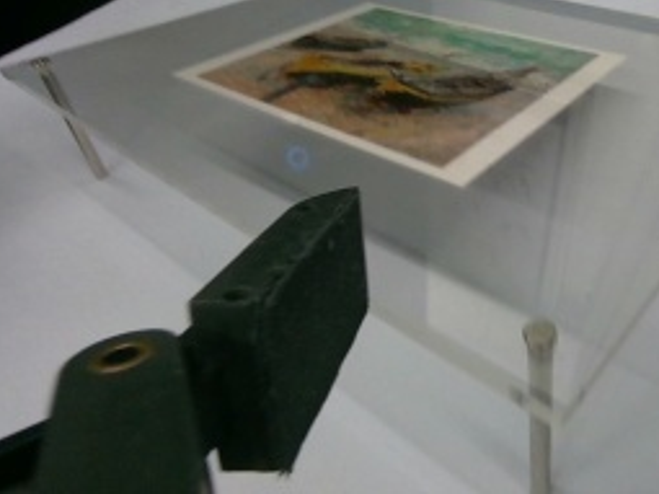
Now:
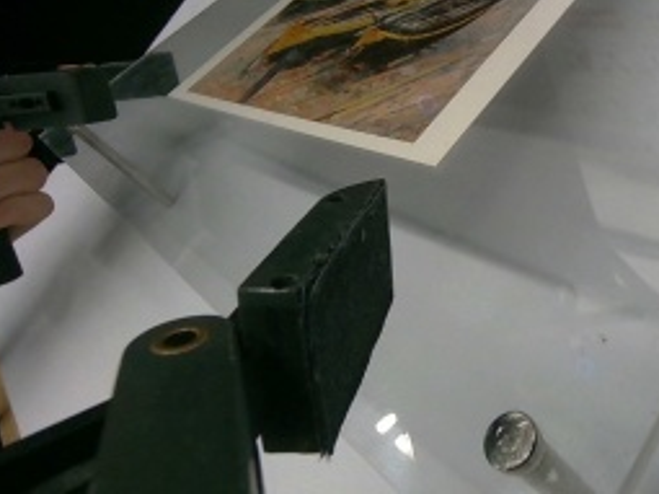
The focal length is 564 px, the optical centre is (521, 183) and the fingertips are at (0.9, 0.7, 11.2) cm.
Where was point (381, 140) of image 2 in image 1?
[413, 161]
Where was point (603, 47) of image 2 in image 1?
[568, 150]
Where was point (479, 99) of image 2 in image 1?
[492, 153]
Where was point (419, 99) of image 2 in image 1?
[442, 141]
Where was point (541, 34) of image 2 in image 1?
[535, 125]
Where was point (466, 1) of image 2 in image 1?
[474, 85]
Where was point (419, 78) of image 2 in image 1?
[441, 127]
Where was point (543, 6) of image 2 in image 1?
[538, 107]
